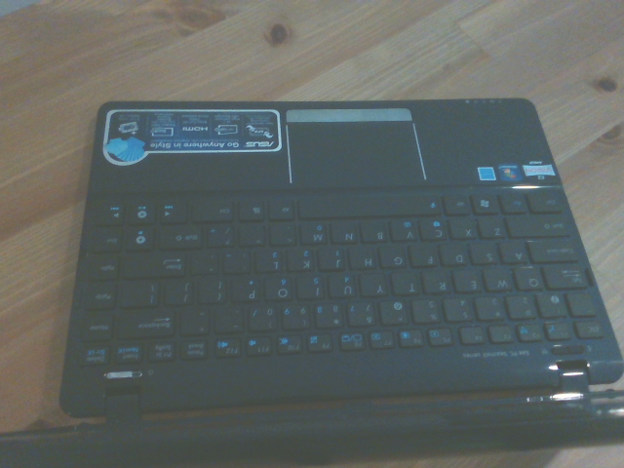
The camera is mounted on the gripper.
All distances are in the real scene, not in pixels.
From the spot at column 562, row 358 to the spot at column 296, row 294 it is 0.145 m.
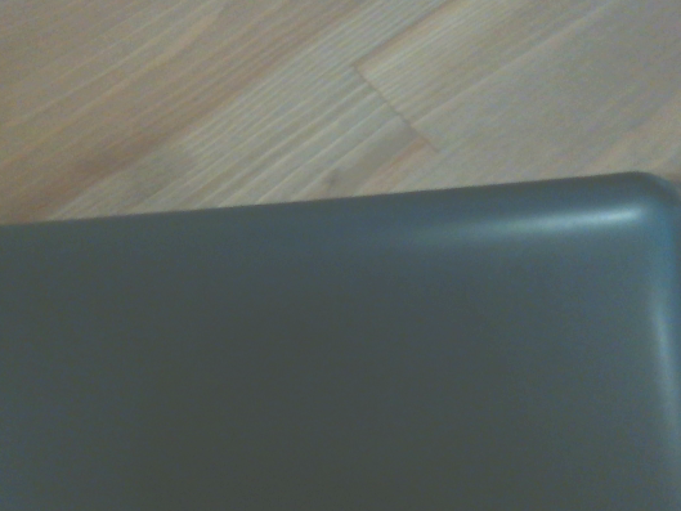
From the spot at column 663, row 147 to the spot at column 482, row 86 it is 0.070 m.
